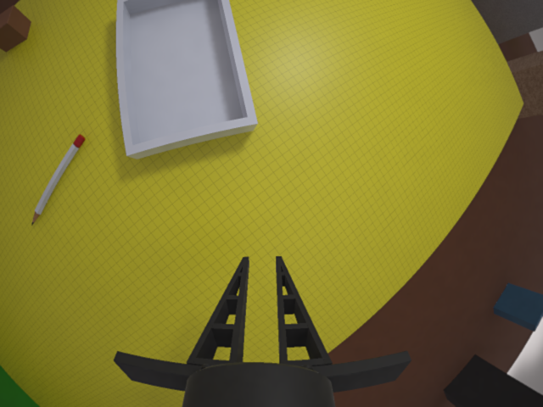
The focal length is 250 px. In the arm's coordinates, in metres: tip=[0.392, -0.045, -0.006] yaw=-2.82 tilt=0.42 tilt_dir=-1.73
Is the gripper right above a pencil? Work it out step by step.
Pencil: at (58, 175)
Going straight down, the gripper lands at: (246, 233)
Offset right in the picture ≈ -0.204 m
Offset up in the picture ≈ 0.068 m
Picture right, in the arm's axes = (cos(yaw), sin(yaw)) = (cos(-2.82), sin(-2.82)) = (-0.949, -0.316)
Picture up, in the arm's axes = (-sin(yaw), cos(yaw)) = (0.316, -0.949)
Move = offset right × picture right + offset up × picture up = -0.204 × (-0.949, -0.316) + 0.068 × (0.316, -0.949) = (0.215, 0.000) m
Target = tip + move = (0.392, -0.045) + (0.215, 0.000) = (0.607, -0.045) m
Length of the move = √(0.215² + 0.000²) = 0.215 m
Lined up (within 0.02 m)? 0.215 ≥ 0.02, so no
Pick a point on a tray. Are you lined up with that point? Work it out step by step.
Tray: at (179, 75)
Going straight down, the gripper lands at: (246, 233)
Offset right in the picture ≈ -0.068 m
Offset up in the picture ≈ 0.164 m
Picture right, in the arm's axes = (cos(yaw), sin(yaw)) = (cos(-2.82), sin(-2.82)) = (-0.949, -0.316)
Picture up, in the arm's axes = (-sin(yaw), cos(yaw)) = (0.316, -0.949)
Move = offset right × picture right + offset up × picture up = -0.068 × (-0.949, -0.316) + 0.164 × (0.316, -0.949) = (0.116, -0.134) m
Target = tip + move = (0.392, -0.045) + (0.116, -0.134) = (0.508, -0.179) m
Length of the move = √(0.116² + (-0.134)²) = 0.177 m
Lined up (within 0.02 m)? 0.177 ≥ 0.02, so no
